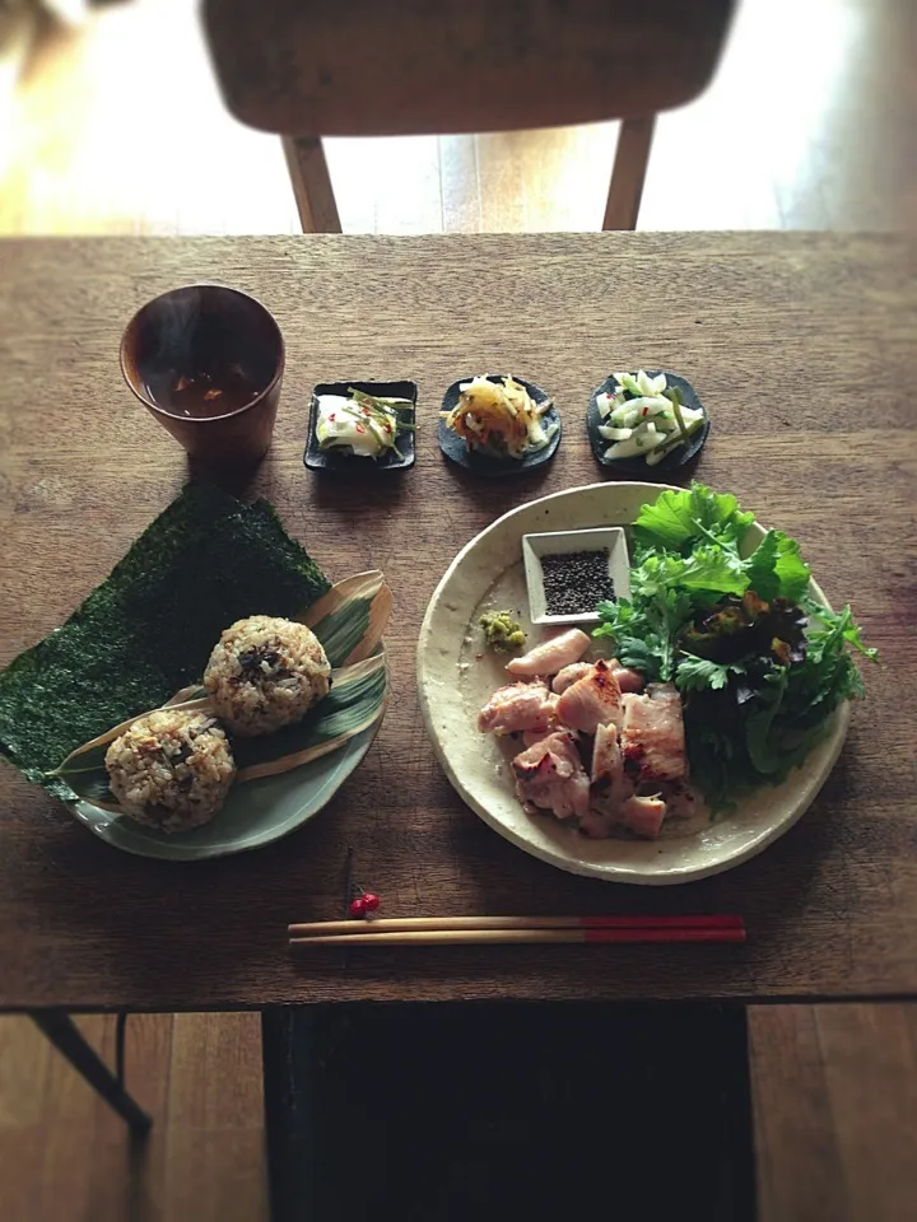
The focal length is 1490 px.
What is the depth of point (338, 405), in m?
0.848
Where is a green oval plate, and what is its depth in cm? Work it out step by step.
Pixel: (241, 811)
Opposite edges: (116, 847), (371, 745)
Apparent span = √((371 - 116)² + (847 - 745)²) = 275 px
Physical span ≈ 13.3 cm
Depth = focal length · physical span / apparent span = 1490 · 13.3 / 275 = 72.1 cm
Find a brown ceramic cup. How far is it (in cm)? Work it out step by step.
Pixel: (208, 371)
Opposite edges: (168, 293), (254, 462)
Apparent span = √((254 - 168)² + (462 - 293)²) = 190 px
Physical span ≈ 10.3 cm
Depth = focal length · physical span / apparent span = 1490 · 10.3 / 190 = 80.8 cm
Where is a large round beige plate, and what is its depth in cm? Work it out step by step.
Pixel: (490, 759)
Opposite edges: (448, 572), (712, 873)
Apparent span = √((712 - 448)² + (873 - 572)²) = 400 px
Physical span ≈ 20.2 cm
Depth = focal length · physical span / apparent span = 1490 · 20.2 / 400 = 75.2 cm
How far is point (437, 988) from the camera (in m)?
0.704
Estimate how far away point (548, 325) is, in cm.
89.6
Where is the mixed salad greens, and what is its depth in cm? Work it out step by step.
Pixel: (731, 640)
Opposite edges: (662, 493), (792, 765)
Apparent span = √((792 - 662)² + (765 - 493)²) = 301 px
Physical span ≈ 15.1 cm
Depth = focal length · physical span / apparent span = 1490 · 15.1 / 301 = 74.7 cm
